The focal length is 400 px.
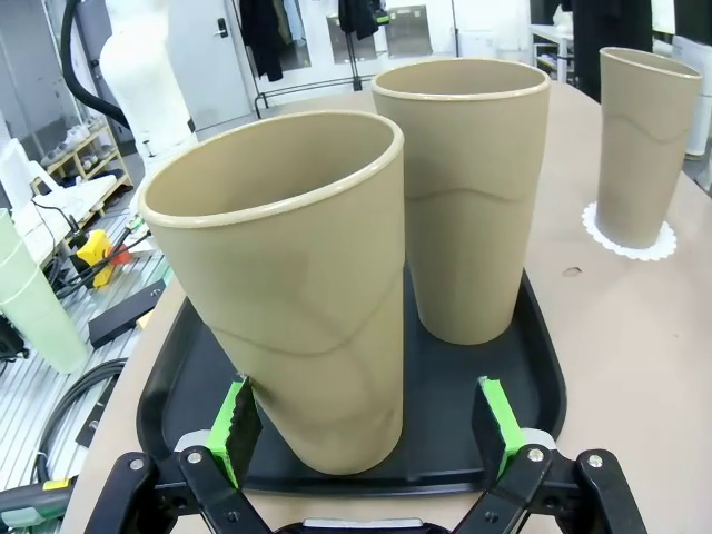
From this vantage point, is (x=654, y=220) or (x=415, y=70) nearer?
(x=415, y=70)

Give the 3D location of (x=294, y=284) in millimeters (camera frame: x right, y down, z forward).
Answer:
(-17, 1, 105)

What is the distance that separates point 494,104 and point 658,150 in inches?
7.51

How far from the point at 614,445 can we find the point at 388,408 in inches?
5.25

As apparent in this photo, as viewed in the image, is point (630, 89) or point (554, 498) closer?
point (554, 498)

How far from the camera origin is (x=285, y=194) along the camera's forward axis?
15.9 cm

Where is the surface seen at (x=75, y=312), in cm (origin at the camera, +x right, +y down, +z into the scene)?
(-50.7, 6.0, 59.5)

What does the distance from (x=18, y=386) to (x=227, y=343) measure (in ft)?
2.085

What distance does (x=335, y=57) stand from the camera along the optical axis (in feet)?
11.135

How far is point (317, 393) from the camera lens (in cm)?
13.8

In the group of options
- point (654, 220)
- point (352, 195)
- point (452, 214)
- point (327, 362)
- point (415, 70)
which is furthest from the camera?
point (654, 220)

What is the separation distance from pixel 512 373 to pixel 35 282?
1.788 ft

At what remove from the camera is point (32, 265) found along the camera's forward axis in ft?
1.319

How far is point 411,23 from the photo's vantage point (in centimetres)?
319.3

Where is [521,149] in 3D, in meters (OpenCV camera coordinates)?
(0.069, -0.055, 0.155)

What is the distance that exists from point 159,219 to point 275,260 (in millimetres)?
35

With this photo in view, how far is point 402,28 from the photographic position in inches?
126.78

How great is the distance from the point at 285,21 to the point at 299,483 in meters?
3.796

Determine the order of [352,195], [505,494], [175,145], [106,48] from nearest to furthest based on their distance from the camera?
1. [505,494]
2. [352,195]
3. [106,48]
4. [175,145]

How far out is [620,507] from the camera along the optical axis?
0.065 m

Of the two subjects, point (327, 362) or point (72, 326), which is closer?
point (327, 362)

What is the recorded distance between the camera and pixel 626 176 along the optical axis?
10.11 inches

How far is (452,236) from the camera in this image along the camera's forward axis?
0.607 feet
